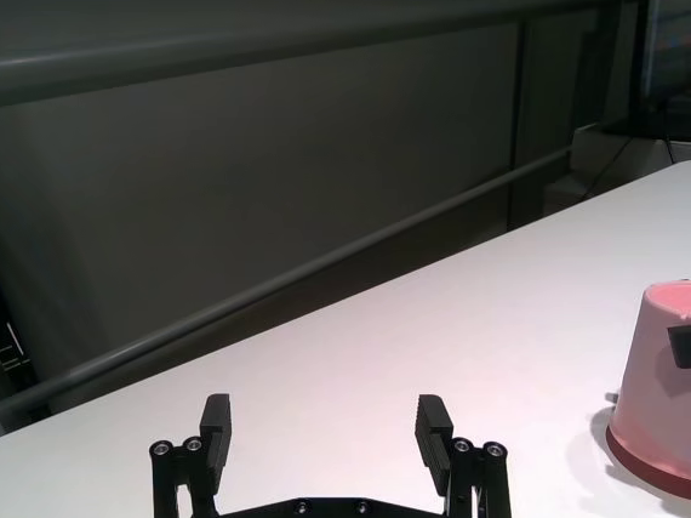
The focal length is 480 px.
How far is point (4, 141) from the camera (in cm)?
64.7
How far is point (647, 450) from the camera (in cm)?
24.7
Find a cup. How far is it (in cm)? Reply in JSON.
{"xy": [654, 377], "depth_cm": 23.4}
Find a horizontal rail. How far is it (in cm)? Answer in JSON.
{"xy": [315, 262], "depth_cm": 81.1}
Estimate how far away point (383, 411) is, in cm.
32.1
